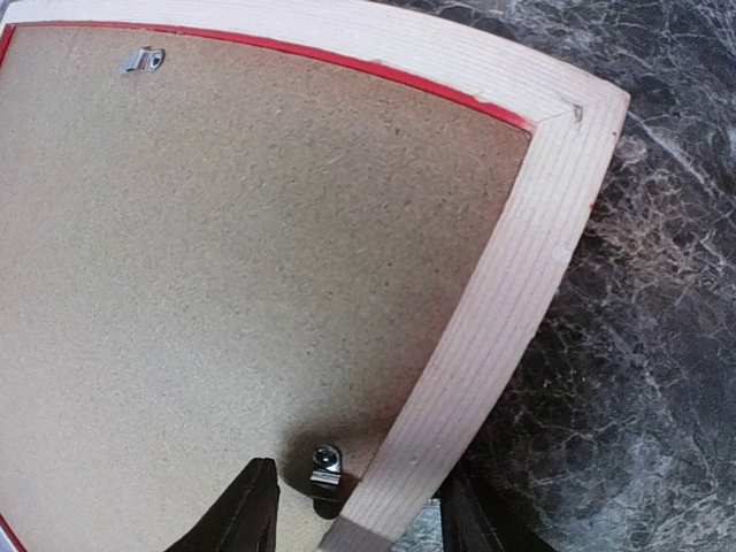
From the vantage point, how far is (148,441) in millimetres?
114

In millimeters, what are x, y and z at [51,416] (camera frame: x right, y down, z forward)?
(-138, 63, 132)

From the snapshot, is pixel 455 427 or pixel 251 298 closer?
pixel 455 427

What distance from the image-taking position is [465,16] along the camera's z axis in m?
0.086

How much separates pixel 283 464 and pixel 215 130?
0.095 meters

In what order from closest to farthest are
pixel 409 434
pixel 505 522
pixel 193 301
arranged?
pixel 505 522, pixel 409 434, pixel 193 301

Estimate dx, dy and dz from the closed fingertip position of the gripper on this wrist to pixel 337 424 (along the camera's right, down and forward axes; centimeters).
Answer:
(-0.6, -1.4, 0.2)

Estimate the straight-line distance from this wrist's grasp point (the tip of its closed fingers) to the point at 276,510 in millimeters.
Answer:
27

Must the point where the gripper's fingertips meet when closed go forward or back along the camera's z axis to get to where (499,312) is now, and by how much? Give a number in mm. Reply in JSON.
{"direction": "back", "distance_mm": 21}

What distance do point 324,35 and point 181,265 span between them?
0.239ft

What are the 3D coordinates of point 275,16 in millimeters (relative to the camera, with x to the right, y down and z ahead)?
(-21, -66, 84)

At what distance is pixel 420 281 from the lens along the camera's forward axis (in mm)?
88

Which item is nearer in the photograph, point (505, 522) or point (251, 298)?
point (505, 522)

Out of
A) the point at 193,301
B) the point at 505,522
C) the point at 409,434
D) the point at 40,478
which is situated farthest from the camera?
the point at 40,478

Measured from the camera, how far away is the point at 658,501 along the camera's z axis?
0.076m

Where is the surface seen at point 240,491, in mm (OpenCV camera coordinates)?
(-25, 46, 73)

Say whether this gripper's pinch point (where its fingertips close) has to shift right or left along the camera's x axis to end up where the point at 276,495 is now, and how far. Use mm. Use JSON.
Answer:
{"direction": "left", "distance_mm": 23}

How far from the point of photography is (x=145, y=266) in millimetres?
109

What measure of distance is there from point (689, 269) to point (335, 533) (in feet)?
0.368

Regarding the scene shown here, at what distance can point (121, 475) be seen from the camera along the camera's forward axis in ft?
0.394

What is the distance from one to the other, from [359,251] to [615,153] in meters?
0.068

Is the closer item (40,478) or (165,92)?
(165,92)

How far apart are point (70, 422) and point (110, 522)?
0.049m

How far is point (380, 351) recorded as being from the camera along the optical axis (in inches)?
3.61

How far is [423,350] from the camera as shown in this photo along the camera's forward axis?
89 mm

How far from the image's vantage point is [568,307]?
0.084 m

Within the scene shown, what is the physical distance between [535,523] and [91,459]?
0.540 feet
